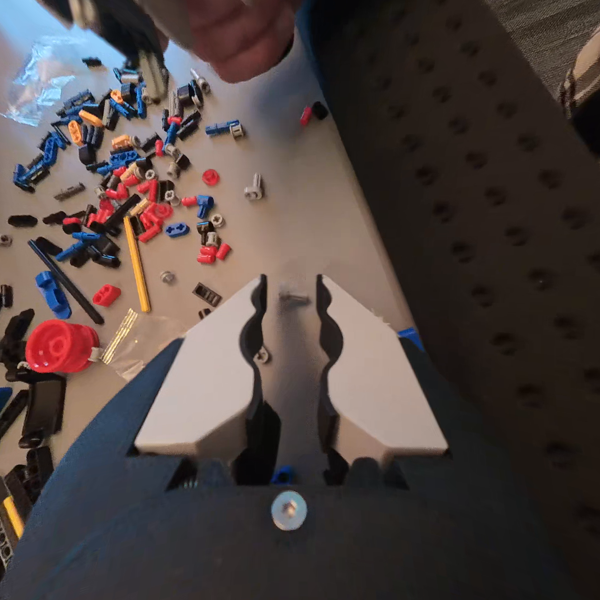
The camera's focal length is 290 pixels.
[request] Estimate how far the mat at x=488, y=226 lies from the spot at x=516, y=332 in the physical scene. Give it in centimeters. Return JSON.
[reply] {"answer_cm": 4.9}
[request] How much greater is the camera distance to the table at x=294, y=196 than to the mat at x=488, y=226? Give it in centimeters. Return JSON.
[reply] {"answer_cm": 4.5}
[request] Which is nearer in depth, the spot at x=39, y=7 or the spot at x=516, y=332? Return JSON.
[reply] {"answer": "spot at x=516, y=332"}
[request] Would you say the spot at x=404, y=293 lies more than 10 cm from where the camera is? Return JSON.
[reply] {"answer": true}
